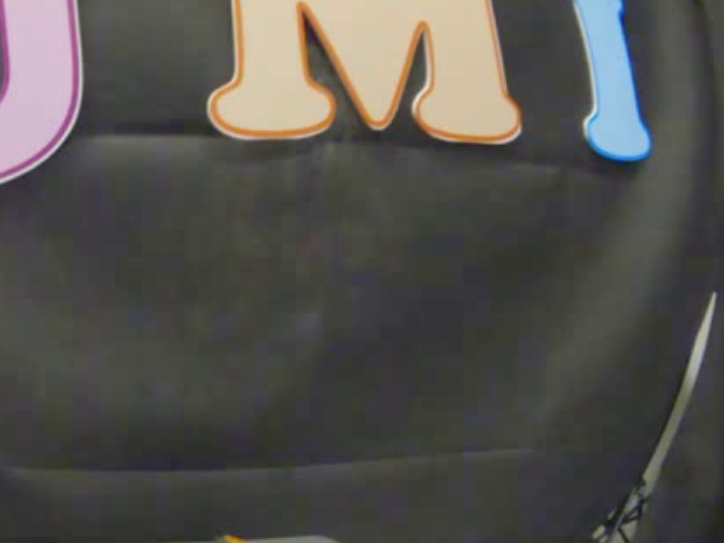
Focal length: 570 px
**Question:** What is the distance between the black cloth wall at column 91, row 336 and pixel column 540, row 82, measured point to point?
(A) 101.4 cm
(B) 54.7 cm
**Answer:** B

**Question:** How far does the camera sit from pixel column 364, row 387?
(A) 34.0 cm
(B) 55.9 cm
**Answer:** B

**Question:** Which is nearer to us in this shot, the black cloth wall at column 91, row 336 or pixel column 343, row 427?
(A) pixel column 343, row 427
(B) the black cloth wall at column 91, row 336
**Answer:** B

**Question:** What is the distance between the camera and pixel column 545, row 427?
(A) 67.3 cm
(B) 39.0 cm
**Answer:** A

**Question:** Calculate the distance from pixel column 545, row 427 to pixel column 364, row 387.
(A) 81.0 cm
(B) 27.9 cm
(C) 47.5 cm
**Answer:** B

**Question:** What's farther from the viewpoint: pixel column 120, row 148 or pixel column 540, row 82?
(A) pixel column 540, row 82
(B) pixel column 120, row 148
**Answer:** A

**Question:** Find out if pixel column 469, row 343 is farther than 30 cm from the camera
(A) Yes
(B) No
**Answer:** A

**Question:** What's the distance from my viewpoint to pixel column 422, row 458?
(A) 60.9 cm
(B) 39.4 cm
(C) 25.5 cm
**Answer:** A

